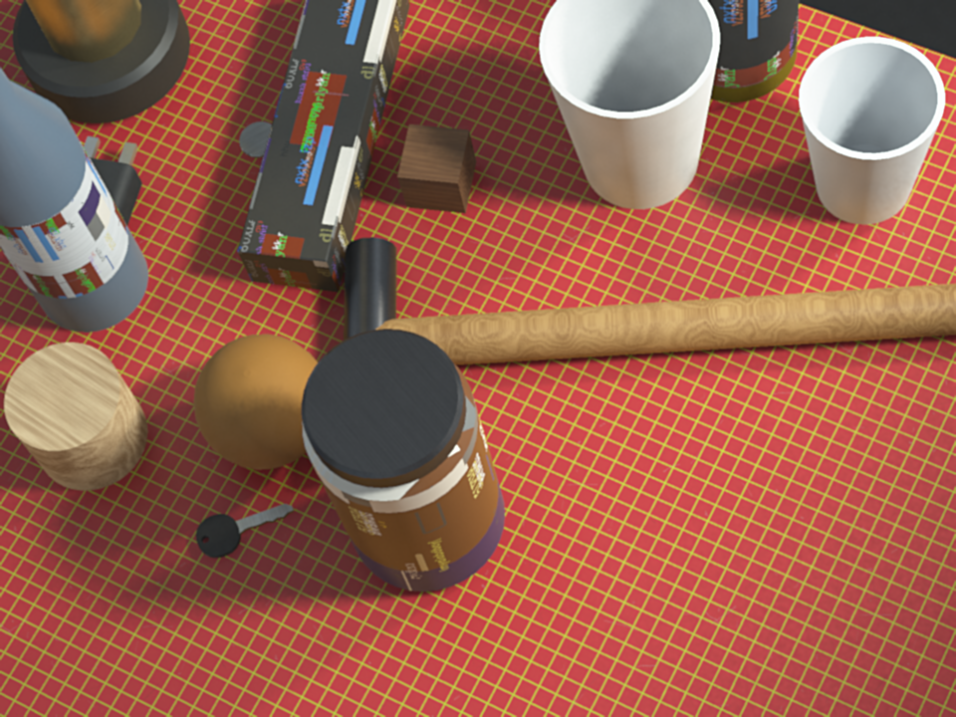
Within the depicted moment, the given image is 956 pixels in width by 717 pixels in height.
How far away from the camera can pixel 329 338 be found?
107.9 cm

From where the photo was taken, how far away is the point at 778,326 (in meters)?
1.026

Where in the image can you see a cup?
[869,118]

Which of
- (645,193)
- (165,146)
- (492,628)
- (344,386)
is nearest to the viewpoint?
(344,386)

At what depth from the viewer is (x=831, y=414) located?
102.8cm

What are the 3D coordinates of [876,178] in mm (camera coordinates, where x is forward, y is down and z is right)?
(1014, -87, 193)

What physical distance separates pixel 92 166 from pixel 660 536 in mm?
329

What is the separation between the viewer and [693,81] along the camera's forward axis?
1.059m

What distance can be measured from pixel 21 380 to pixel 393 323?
18.6 centimetres

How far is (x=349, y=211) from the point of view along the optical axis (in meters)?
1.089

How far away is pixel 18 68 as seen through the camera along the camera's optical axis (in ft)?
3.855

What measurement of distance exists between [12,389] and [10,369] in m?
0.067

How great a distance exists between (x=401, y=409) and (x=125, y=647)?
0.728ft

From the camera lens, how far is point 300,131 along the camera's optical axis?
109.2cm

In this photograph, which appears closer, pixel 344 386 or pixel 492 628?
pixel 344 386

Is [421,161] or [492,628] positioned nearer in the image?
[492,628]

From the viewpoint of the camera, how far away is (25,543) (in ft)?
3.445

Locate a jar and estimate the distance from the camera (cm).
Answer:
(403,458), 88.5 cm

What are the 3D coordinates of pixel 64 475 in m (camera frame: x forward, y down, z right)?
(1.042, 0.058, -0.206)
